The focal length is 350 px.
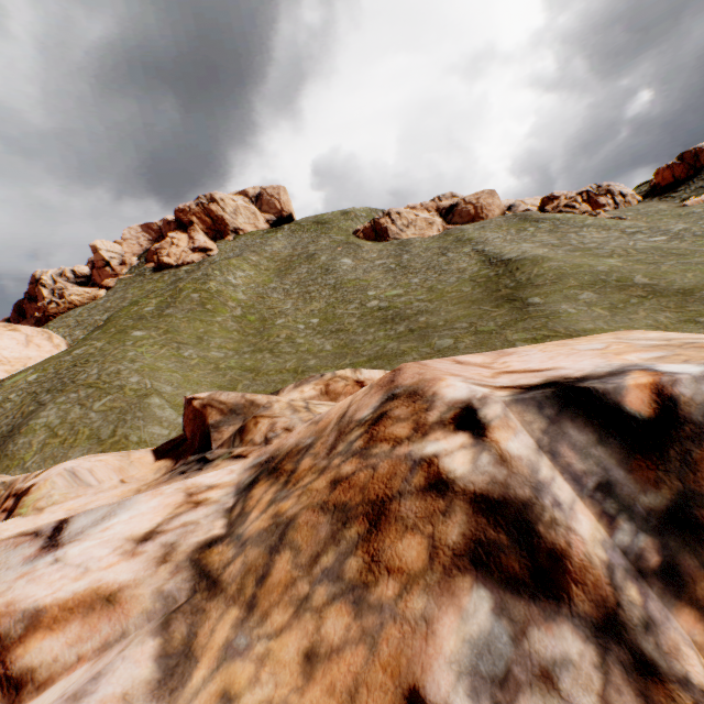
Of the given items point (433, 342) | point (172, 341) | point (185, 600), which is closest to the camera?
point (185, 600)

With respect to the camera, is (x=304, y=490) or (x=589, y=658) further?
(x=304, y=490)

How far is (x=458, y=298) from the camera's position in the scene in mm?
27750

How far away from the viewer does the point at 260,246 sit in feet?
216

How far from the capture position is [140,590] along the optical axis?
3086mm

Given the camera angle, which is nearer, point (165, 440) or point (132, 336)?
point (165, 440)

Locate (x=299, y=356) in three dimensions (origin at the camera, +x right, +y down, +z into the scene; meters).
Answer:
(-3.84, 0.36, 25.84)

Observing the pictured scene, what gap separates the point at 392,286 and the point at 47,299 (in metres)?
75.8

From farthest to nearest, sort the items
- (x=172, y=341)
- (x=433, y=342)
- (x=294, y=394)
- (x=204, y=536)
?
(x=172, y=341)
(x=433, y=342)
(x=294, y=394)
(x=204, y=536)

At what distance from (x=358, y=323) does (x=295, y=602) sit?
2734cm

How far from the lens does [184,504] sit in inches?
167

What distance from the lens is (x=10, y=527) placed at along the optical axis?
9820 mm

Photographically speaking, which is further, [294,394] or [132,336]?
[132,336]

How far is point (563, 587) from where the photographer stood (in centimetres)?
221

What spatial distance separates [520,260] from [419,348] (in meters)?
14.6

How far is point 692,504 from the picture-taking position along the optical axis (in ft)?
8.37

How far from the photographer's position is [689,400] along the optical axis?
285cm

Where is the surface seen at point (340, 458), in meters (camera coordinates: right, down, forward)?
(-0.12, 1.07, 3.55)

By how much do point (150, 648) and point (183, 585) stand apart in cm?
49

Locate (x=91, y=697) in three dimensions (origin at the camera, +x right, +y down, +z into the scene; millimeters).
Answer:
(-1752, 2330, 2371)

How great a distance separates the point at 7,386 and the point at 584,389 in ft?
110

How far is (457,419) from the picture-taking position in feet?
10.3

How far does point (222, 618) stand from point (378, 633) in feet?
4.66
